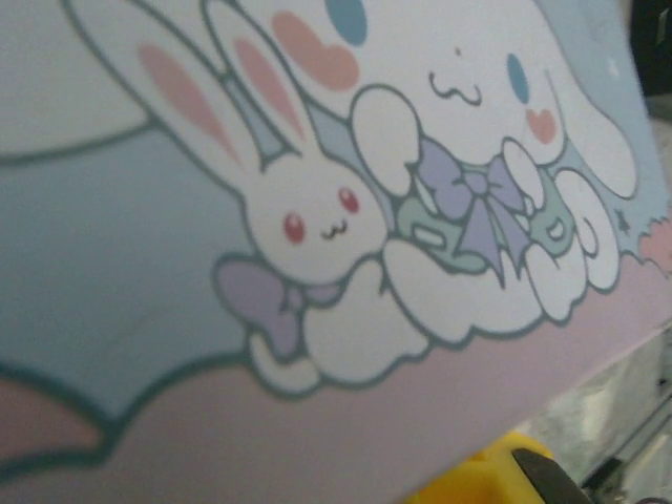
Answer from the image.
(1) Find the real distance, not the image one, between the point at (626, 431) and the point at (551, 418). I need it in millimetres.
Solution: 201
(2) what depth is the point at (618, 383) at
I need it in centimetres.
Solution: 40.5
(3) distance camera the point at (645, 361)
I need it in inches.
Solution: 17.8
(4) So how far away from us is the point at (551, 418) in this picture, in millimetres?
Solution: 313
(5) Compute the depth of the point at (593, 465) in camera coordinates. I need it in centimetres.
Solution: 38.5
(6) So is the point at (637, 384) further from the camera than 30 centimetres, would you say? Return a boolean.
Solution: true
